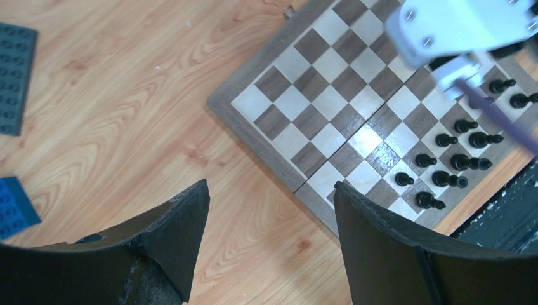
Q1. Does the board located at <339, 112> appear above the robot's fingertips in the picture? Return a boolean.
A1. true

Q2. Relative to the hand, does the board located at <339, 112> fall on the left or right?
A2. right

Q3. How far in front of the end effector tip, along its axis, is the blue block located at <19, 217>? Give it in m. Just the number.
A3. 0.058

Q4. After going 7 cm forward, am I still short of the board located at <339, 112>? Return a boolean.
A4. true

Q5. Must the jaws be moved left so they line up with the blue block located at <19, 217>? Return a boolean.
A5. true

